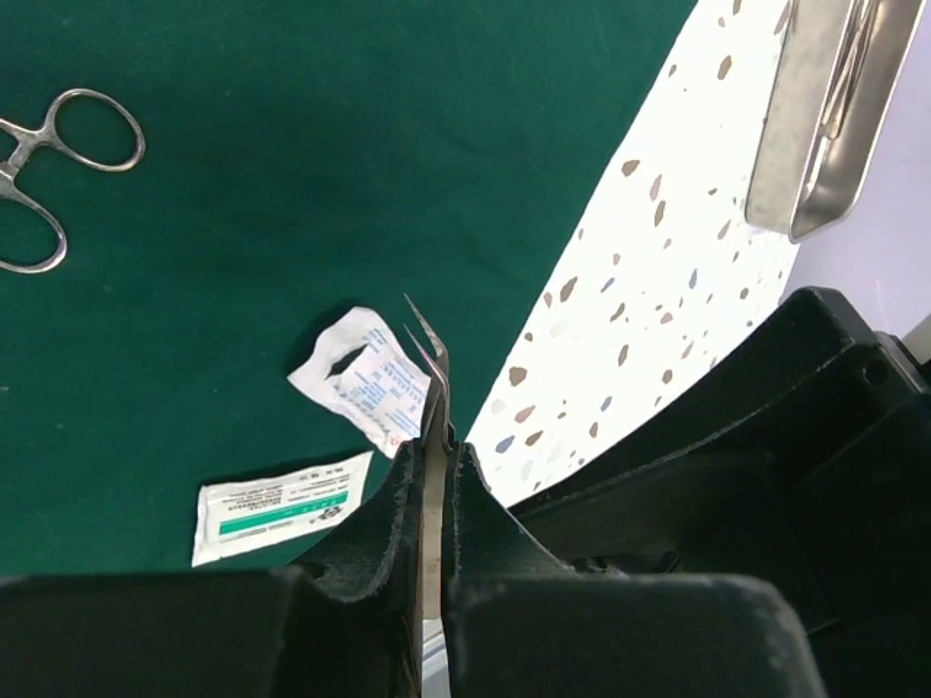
What's the distance from my viewpoint to the green-printed packet at 277,502?
About 0.289 m
Please estimate the real-world length of the green-printed packet at 277,502, taking its longest visible dimension.
About 0.091 m
How far is it from the torn white packet at 371,381 over to the green-printed packet at 277,502?
About 0.079 m
